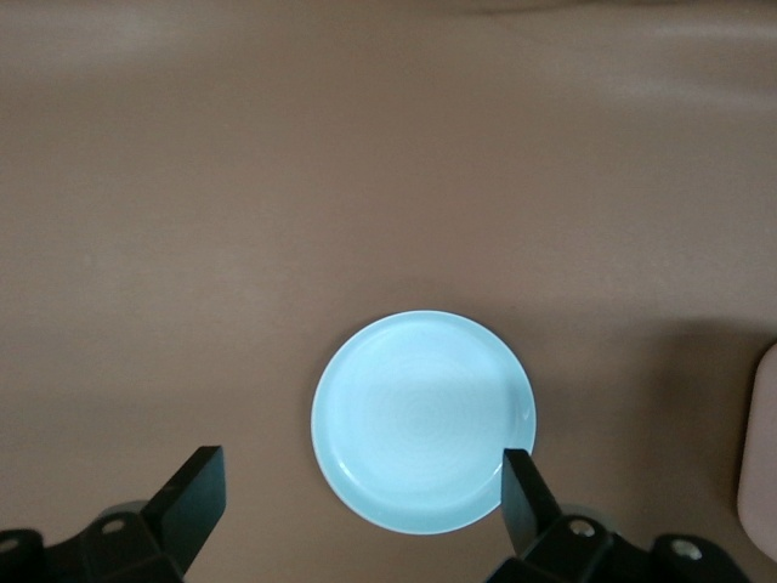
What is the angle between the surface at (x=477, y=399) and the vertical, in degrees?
roughly 87 degrees
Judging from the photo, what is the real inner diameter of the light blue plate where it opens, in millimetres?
roughly 177 mm
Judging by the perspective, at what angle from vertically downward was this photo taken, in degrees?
roughly 2 degrees
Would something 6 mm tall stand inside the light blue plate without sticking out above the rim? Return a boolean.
true
